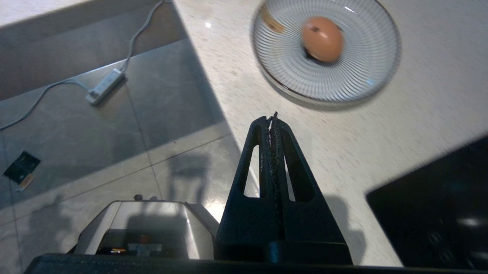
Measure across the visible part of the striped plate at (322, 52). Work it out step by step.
Real span ≈ 18.2 cm
Endpoints: (254, 52), (400, 52)
Span in pixels = 400 - 254 = 146 px
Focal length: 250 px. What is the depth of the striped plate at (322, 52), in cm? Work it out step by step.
Depth = focal length · real span / span in pixels = 250 · 18.2 / 146 = 31.2 cm
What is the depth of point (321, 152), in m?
0.276
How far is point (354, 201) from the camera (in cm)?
26.1
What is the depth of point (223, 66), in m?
0.310
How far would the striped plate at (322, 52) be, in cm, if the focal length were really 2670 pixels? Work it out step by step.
Depth = focal length · real span / span in pixels = 2670 · 18.2 / 146 = 332.8 cm
